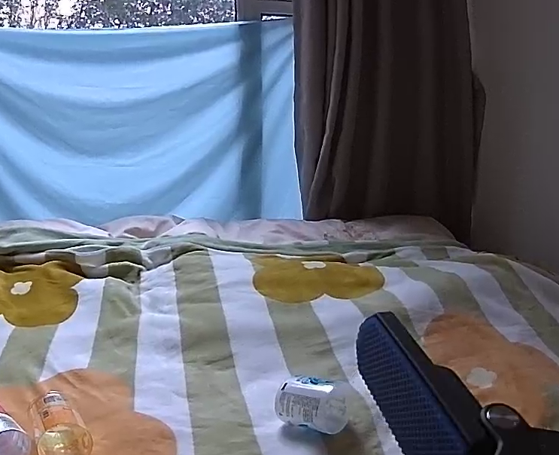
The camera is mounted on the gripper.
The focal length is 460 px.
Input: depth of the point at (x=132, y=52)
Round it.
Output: 4 feet
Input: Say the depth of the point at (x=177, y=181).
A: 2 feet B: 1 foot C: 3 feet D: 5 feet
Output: D: 5 feet
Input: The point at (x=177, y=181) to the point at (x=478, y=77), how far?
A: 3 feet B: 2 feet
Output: A: 3 feet
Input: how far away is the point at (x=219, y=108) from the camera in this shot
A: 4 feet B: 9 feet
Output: A: 4 feet
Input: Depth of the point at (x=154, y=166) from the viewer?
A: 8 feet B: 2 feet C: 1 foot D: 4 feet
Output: D: 4 feet
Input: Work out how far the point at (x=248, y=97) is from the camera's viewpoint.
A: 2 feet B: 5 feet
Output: B: 5 feet
